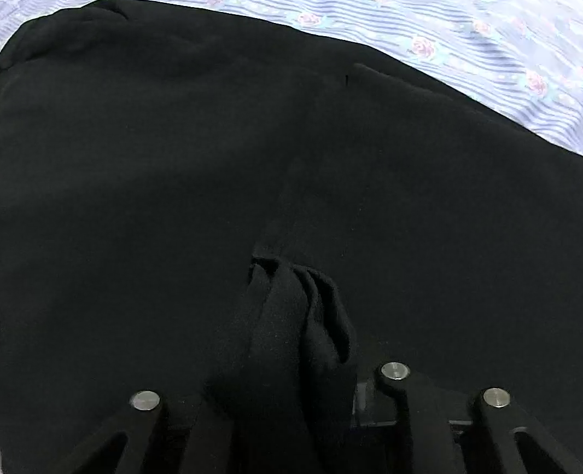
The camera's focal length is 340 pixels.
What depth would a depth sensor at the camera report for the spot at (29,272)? approx. 4.8 inches
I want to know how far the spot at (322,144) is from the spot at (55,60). approx. 9.4 inches
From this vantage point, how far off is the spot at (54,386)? approx. 4.0 inches
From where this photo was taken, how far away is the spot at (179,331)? approx. 4.5 inches
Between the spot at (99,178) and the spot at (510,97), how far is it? approx. 9.5 inches
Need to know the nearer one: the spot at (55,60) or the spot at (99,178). the spot at (99,178)
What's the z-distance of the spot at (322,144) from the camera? approx. 5.6 inches
